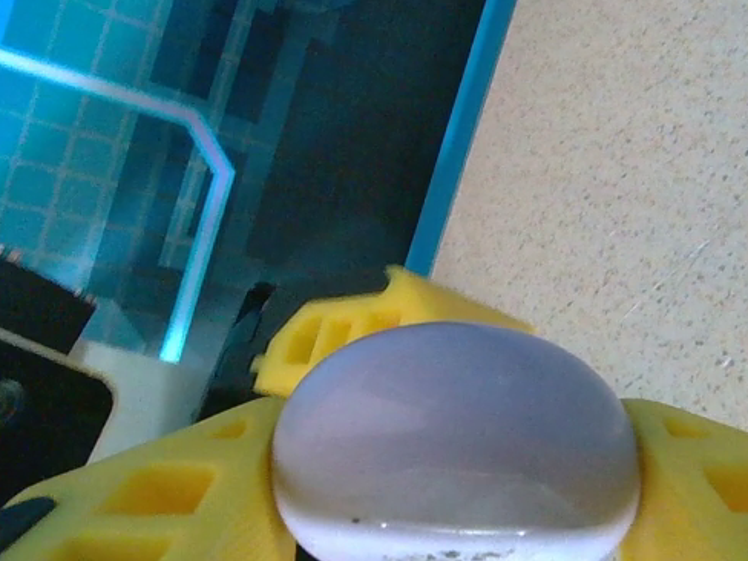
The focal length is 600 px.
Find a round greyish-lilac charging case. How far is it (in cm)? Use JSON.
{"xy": [454, 426], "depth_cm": 7.4}
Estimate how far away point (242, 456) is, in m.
0.073
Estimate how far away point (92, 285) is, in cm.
54.9
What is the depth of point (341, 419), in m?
0.075
